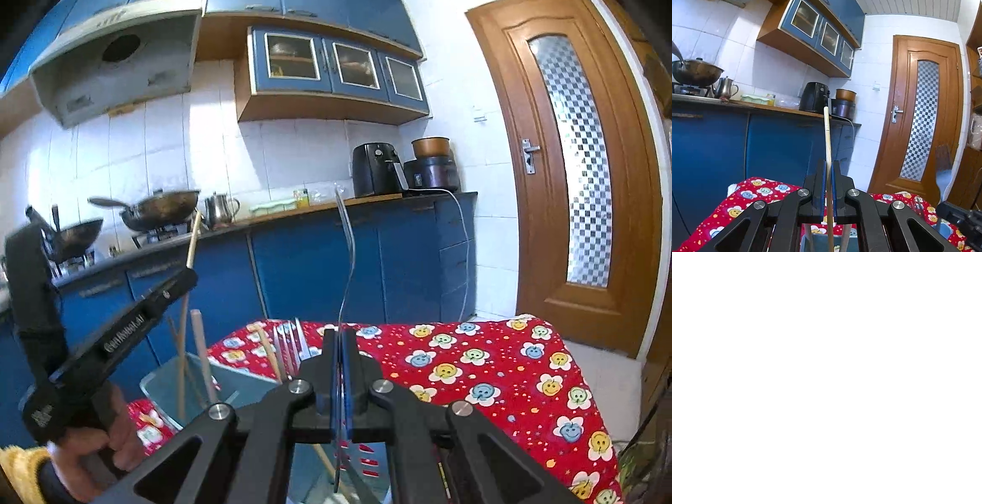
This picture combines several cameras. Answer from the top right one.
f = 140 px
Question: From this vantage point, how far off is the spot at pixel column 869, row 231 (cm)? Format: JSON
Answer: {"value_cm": 4.9}

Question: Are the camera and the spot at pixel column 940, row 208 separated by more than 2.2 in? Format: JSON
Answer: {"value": true}

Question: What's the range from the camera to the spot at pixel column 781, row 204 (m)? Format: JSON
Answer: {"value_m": 0.072}

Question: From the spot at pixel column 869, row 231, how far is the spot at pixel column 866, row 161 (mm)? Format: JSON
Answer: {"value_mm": 1557}

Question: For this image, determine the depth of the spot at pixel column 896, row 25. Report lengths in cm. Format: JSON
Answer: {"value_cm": 132.8}

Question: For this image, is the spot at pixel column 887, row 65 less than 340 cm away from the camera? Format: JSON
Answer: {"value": true}

